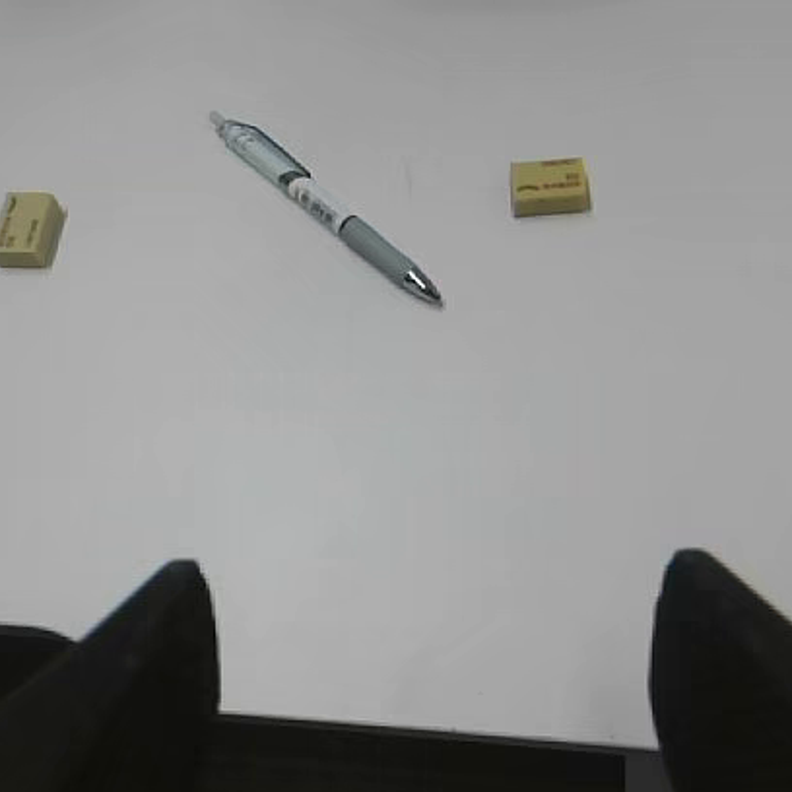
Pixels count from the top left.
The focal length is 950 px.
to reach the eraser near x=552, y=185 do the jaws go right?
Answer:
Yep
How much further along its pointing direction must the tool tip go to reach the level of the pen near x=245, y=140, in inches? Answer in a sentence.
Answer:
The along-axis distance from the fingertips to the pen near x=245, y=140 works out to 13.6 in.
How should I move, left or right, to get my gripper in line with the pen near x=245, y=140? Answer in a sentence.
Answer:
In the photo, the pen near x=245, y=140 is found to the left of the gripper.
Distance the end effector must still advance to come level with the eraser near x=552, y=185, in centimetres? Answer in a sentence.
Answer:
In the gripper's forward direction, the gap from the tips to the eraser near x=552, y=185 measures 31.1 cm.
